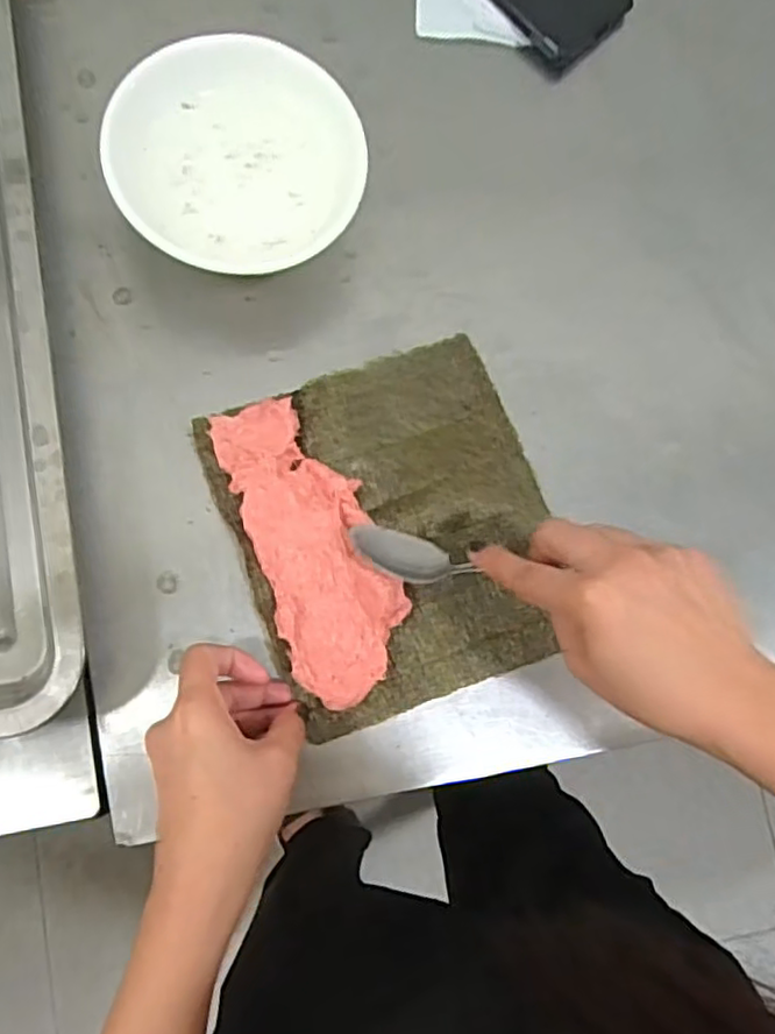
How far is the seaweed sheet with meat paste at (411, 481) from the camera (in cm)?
42.9
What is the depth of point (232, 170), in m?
0.416
